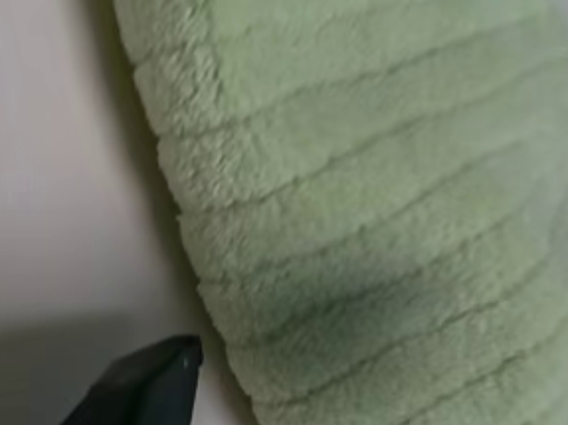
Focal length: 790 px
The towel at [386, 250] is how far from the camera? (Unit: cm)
It's roughly 15.8cm from the lens.
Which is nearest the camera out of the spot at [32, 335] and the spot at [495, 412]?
That's the spot at [32, 335].
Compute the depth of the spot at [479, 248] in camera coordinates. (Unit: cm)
17.3cm from the camera.
